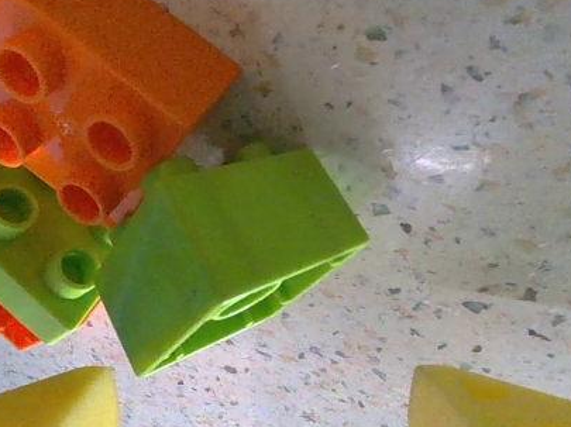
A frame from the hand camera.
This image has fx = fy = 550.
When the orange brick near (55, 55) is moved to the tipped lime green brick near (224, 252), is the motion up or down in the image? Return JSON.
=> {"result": "down"}
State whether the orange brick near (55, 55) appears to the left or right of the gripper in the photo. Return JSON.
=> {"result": "left"}
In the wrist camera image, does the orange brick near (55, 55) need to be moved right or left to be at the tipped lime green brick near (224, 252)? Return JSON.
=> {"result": "right"}
